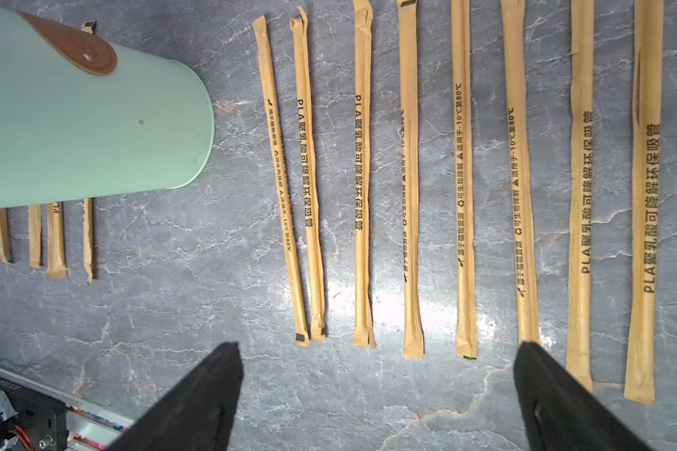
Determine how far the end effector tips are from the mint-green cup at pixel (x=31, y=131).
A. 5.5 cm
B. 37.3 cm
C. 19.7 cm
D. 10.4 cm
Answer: C.
